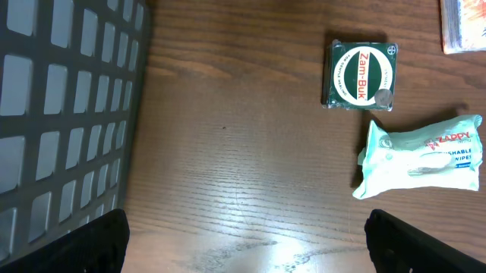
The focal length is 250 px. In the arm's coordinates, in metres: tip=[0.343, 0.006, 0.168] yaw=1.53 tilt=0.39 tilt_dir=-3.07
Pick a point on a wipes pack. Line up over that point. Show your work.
Wipes pack: pixel (429, 156)
Spot straight below the gripper: (250, 156)
Error right in the picture ≈ 0.165 m
Error up in the picture ≈ 0.009 m
Picture right, in the arm's axes = (cos(yaw), sin(yaw)) = (cos(1.53), sin(1.53)) = (0.041, 0.999)
Picture up, in the arm's axes = (-sin(yaw), cos(yaw)) = (-0.999, 0.041)
Move = error right · picture right + error up · picture up = 0.165 · (0.041, 0.999) + 0.009 · (-0.999, 0.041) = (-0.002, 0.165) m
Target = tip + move = (0.343, 0.006) + (-0.002, 0.165) = (0.341, 0.171) m
Distance to move = √((-0.002)² + 0.165²) = 0.165 m
Lined up before moving (within 0.02 m)? 0.165 ≥ 0.02, so no
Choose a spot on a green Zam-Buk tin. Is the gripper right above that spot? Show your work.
Green Zam-Buk tin: pixel (360, 67)
Spot straight below the gripper: (250, 156)
Error right in the picture ≈ 0.102 m
Error up in the picture ≈ 0.091 m
Picture right, in the arm's axes = (cos(yaw), sin(yaw)) = (cos(1.53), sin(1.53)) = (0.041, 0.999)
Picture up, in the arm's axes = (-sin(yaw), cos(yaw)) = (-0.999, 0.041)
Move = error right · picture right + error up · picture up = 0.102 · (0.041, 0.999) + 0.091 · (-0.999, 0.041) = (-0.087, 0.106) m
Target = tip + move = (0.343, 0.006) + (-0.087, 0.106) = (0.256, 0.112) m
Distance to move = √((-0.087)² + 0.106²) = 0.137 m
Lined up (within 0.02 m)? 0.137 ≥ 0.02, so no
